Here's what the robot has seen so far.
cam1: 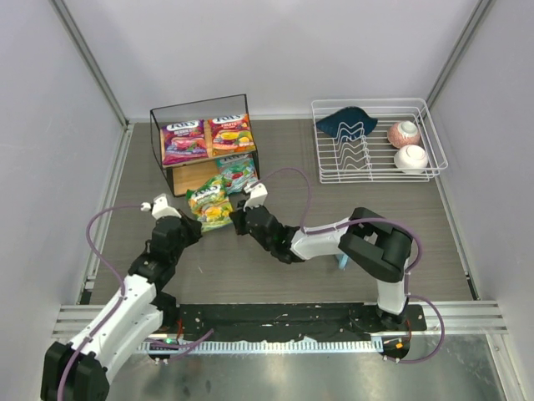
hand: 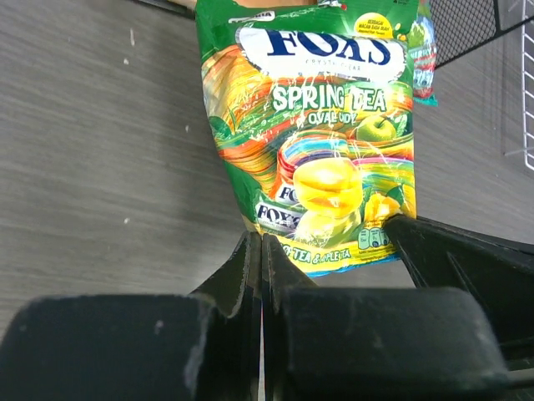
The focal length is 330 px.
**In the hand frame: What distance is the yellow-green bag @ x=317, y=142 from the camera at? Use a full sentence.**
Seen from the camera, the yellow-green bag @ x=317, y=142 lies at a depth of 160 mm.

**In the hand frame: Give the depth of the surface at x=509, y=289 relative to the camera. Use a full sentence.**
From the lens, the surface at x=509, y=289 is about 159 mm away.

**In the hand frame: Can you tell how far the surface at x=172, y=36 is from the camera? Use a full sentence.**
The distance between the lens and the surface at x=172, y=36 is 223 mm.

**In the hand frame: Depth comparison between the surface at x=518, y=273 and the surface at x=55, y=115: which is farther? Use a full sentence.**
Of the pair the surface at x=518, y=273 and the surface at x=55, y=115, the one farther out is the surface at x=55, y=115.

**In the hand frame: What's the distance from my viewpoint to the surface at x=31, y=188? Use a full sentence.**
The camera sees the surface at x=31, y=188 at a depth of 175 mm.

